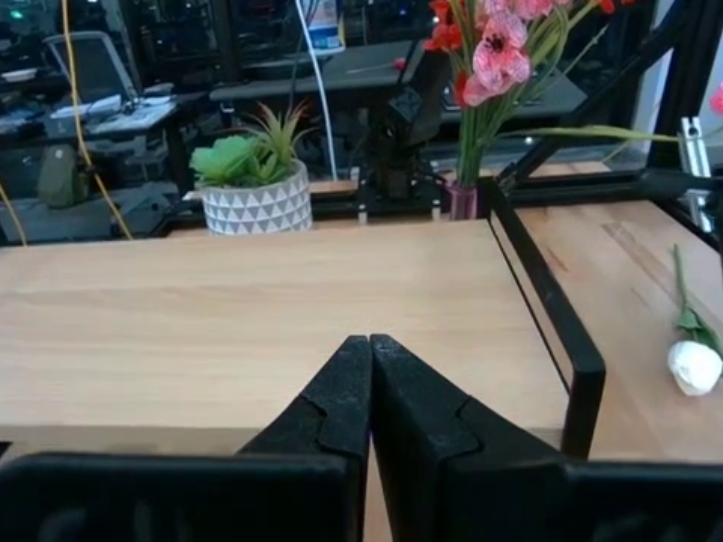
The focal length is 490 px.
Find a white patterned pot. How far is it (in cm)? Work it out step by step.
Pixel: (268, 210)
Endpoints: (203, 205), (310, 194)
Size in pixels = √((310 − 203)² + (205 − 194)²) = 108 px
True size ≈ 12.8 cm
Depth = focal length × true size ÷ size in pixels = 490 × 12.8 ÷ 108 = 58.1 cm
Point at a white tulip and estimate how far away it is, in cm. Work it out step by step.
Pixel: (693, 359)
Endpoints: (682, 389), (703, 346)
Size in pixels = √((703 − 682)² + (389 − 346)²) = 48 px
True size ≈ 3.9 cm
Depth = focal length × true size ÷ size in pixels = 490 × 3.9 ÷ 48 = 39.8 cm
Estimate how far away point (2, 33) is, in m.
3.283
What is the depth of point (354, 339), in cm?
10.5
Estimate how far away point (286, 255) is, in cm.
34.6
